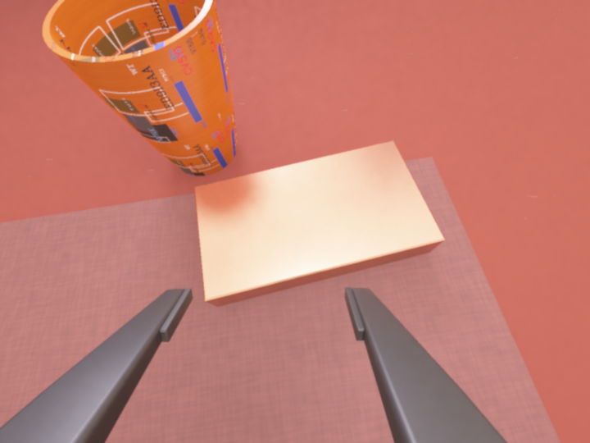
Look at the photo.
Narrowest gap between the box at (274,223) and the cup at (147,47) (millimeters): 20 millimetres
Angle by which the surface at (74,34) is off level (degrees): 86 deg
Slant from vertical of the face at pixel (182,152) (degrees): 9 deg
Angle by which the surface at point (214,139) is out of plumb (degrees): 9 deg
